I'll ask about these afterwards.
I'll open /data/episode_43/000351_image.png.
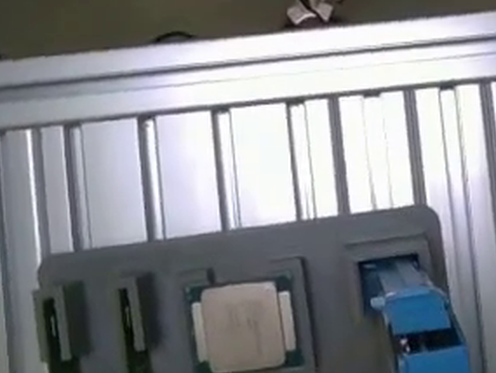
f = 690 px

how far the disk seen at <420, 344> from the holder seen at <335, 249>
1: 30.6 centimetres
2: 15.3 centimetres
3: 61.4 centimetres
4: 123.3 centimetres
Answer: 2
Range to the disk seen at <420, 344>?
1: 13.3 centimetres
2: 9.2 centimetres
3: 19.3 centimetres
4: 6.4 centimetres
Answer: 3
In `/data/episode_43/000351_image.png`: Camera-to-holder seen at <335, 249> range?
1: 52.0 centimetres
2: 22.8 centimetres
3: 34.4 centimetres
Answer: 3
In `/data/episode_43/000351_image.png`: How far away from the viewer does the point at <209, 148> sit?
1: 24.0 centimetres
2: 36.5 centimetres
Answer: 2
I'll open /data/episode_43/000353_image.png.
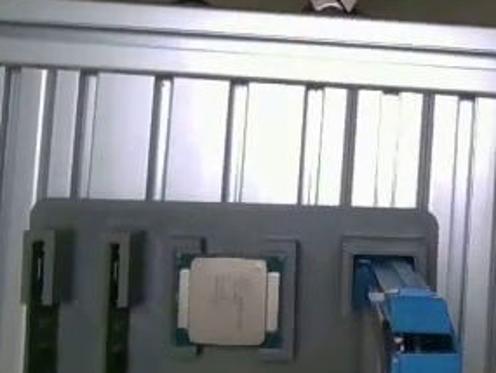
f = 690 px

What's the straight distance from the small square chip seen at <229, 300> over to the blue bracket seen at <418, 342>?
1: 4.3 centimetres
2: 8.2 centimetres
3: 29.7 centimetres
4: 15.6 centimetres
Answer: 4
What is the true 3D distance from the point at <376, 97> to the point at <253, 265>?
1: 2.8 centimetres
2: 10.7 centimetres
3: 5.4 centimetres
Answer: 2
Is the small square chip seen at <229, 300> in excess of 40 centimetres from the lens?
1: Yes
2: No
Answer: 2
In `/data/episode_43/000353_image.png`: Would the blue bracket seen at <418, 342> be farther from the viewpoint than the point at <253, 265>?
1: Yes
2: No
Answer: 2
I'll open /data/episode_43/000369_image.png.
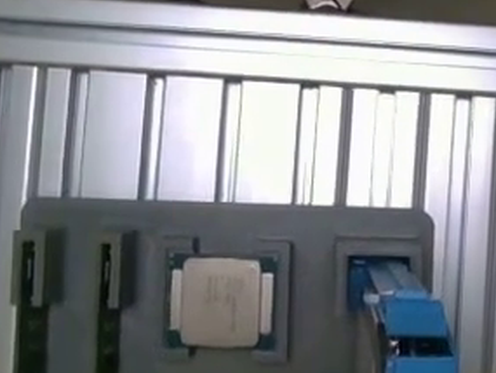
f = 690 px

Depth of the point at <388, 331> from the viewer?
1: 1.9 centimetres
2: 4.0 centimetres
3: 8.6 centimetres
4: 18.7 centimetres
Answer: 4
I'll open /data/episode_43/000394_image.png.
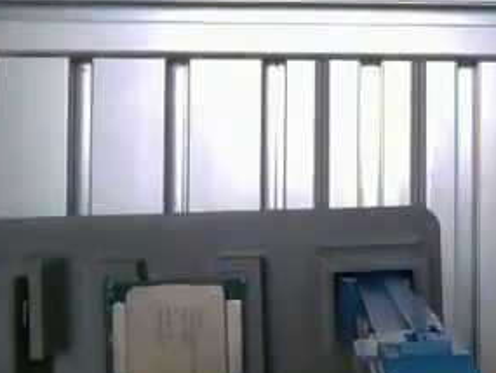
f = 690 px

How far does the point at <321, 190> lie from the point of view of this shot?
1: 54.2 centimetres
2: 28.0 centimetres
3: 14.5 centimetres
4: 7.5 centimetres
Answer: 2
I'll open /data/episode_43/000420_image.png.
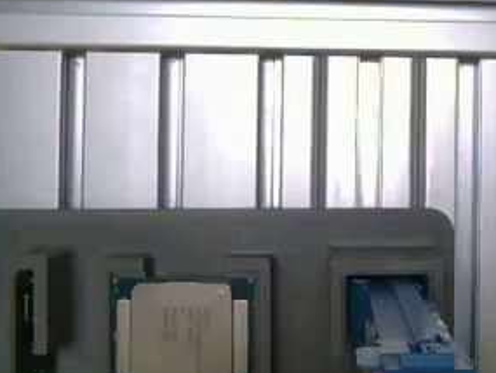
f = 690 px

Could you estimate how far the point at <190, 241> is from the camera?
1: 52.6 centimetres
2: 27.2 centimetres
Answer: 2
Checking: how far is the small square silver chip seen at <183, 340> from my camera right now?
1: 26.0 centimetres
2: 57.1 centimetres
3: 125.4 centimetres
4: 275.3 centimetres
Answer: 1
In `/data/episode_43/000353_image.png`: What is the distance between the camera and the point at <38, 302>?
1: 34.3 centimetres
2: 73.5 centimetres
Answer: 1
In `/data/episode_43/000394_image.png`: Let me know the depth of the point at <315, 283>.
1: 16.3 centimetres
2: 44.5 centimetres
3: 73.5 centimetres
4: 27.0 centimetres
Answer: 4
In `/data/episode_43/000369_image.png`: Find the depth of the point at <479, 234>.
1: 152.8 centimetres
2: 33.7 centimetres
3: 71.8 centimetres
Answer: 2
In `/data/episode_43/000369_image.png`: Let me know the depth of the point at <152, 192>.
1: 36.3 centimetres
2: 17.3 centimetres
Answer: 1
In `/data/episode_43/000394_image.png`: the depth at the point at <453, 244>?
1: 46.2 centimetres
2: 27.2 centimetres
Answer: 2
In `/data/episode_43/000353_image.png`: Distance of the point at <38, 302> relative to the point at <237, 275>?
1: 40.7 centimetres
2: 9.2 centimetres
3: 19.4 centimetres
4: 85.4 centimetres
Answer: 2
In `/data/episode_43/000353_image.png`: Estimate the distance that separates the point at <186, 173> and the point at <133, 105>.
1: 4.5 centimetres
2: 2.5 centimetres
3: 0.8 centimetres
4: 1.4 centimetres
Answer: 1
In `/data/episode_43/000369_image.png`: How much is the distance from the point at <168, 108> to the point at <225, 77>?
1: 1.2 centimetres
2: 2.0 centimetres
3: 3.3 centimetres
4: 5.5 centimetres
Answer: 3
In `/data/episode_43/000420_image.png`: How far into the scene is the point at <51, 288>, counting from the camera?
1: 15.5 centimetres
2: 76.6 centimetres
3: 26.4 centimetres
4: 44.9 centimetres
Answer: 3
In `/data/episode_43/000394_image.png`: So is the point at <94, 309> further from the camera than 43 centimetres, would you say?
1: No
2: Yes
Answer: 1
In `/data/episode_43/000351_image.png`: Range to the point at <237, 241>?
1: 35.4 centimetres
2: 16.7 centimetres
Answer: 1
